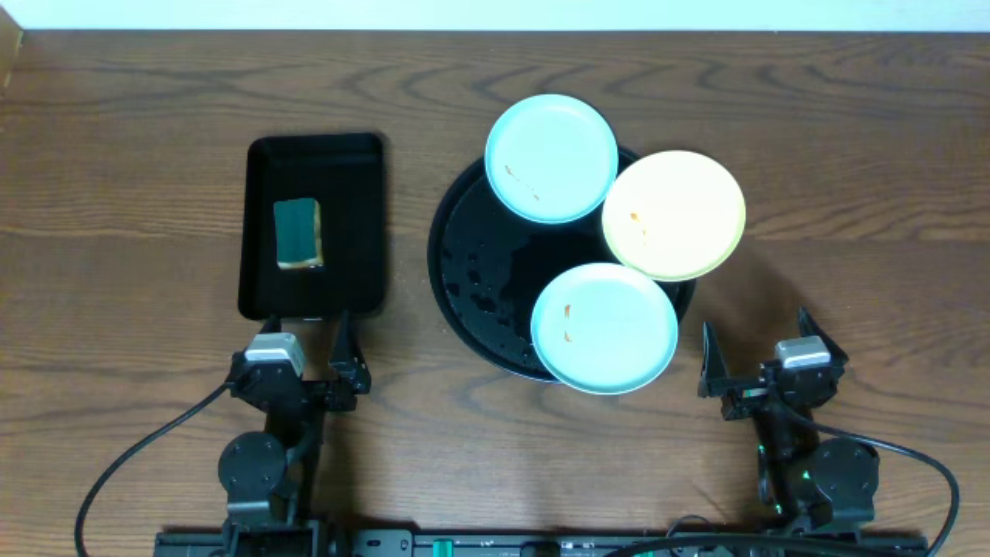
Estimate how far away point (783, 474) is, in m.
0.67
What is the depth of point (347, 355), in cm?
69.7
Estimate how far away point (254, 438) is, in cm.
59.8
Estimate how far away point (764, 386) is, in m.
0.69
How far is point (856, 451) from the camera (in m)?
0.60
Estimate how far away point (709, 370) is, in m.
0.71
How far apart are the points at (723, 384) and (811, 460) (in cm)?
12.1
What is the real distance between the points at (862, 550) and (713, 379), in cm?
19.4
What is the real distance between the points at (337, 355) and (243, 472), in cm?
15.1
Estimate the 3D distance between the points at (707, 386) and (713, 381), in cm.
0.9
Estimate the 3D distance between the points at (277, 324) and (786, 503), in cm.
54.2
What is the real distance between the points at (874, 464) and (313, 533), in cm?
49.1
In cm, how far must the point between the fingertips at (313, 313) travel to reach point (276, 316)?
4.0
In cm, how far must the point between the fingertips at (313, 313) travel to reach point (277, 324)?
4.1
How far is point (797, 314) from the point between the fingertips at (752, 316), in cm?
4.8
